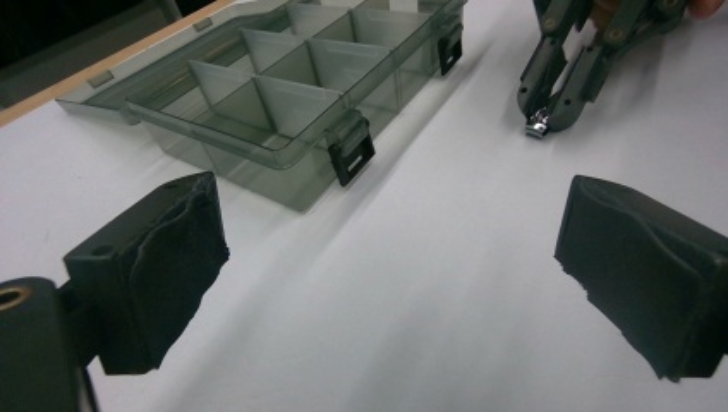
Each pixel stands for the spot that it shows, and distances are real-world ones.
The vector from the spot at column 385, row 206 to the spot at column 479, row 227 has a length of 0.046 meters.
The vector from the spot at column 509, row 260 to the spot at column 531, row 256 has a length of 0.009 meters.
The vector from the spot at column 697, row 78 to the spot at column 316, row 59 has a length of 0.229 meters.
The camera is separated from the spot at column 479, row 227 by 0.167 meters.
